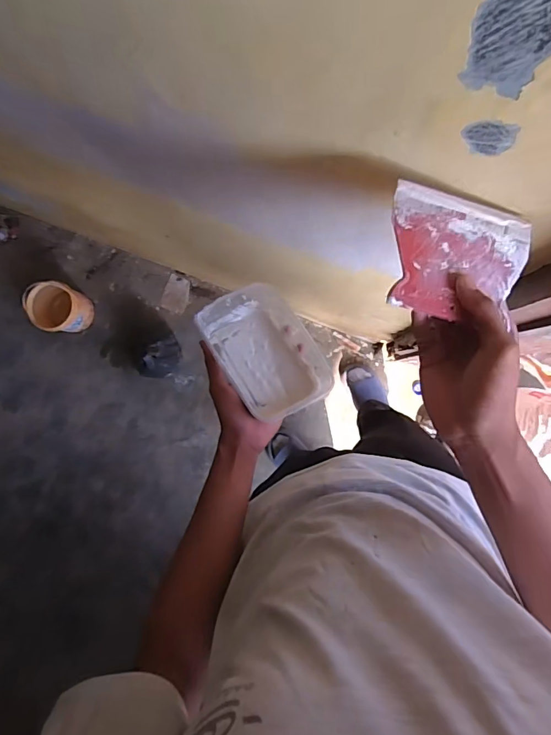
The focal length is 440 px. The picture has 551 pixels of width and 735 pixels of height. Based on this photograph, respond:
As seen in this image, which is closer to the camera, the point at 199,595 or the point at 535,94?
the point at 535,94

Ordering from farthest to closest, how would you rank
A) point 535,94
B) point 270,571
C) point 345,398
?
point 345,398
point 270,571
point 535,94

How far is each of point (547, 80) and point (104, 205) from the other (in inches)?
34.03

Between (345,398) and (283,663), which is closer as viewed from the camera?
(283,663)

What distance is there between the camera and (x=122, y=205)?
89.3 cm

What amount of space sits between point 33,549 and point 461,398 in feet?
5.339

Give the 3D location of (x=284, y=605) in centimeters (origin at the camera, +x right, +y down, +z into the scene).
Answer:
(0.7, 18.3, 33.8)

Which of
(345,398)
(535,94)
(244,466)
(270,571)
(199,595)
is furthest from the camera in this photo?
(345,398)

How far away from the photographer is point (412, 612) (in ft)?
0.962

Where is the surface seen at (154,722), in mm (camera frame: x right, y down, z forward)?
(-84, 247, 306)

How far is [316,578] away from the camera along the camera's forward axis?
355mm

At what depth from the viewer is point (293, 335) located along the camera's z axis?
565 mm

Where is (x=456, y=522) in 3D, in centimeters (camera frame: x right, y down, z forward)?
(18.2, 15.6, 44.3)

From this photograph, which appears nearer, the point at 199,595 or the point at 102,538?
the point at 199,595

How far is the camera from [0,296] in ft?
4.897

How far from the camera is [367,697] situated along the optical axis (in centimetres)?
23.2

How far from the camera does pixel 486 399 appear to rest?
0.332 metres

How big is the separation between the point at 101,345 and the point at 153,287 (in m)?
0.262

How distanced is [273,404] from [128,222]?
0.671 metres

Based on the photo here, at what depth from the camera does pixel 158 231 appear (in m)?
1.001

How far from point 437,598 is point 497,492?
0.329ft

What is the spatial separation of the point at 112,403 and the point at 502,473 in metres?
1.340

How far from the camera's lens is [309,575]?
365 mm
